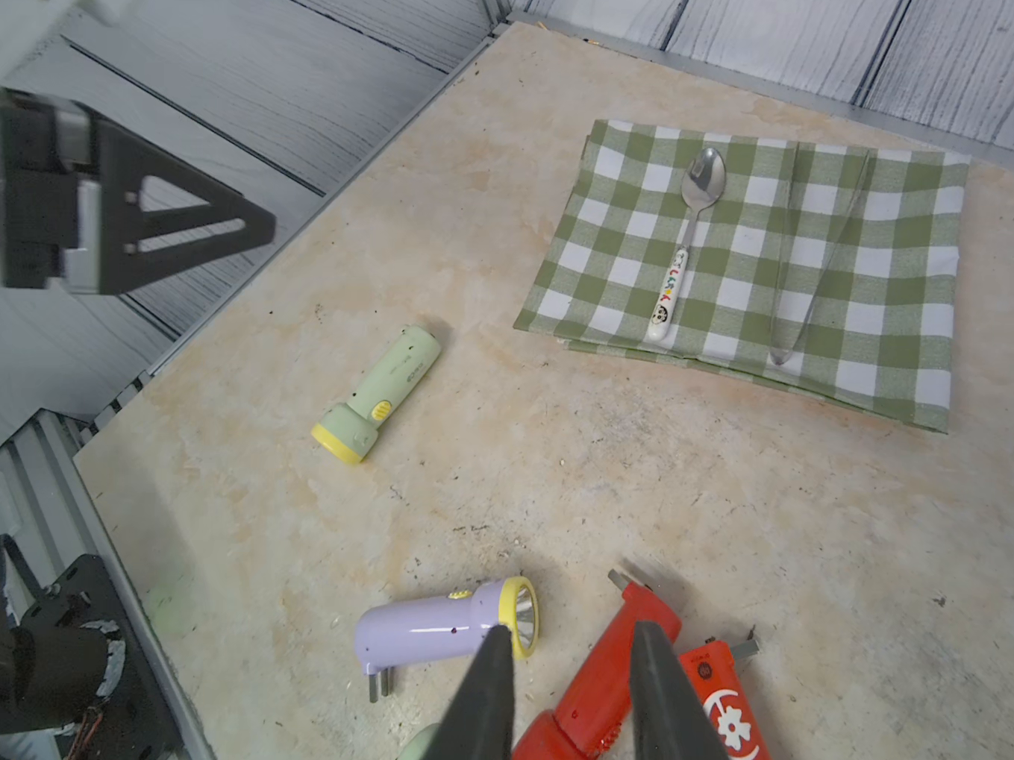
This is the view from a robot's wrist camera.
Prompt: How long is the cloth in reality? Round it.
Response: 12 inches.

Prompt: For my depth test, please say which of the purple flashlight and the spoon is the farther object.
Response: The spoon.

